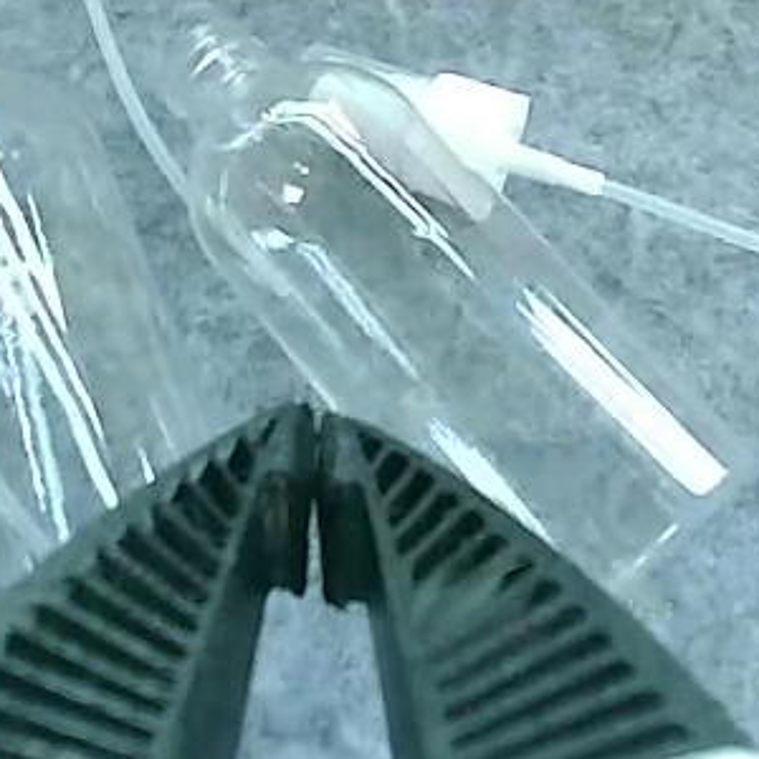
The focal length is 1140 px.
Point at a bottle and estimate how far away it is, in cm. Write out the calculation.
Pixel: (423, 304)
Edge pixels: (191, 71), (659, 548)
Span in the image = sqrt((659 - 191)^2 + (548 - 71)^2) = 668 px
Real span ≈ 12.0 cm
Depth = focal length * real span / span in the image = 1140 * 12.0 / 668 = 20.5 cm
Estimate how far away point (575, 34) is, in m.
0.236
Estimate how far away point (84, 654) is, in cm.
8.9
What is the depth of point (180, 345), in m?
0.185
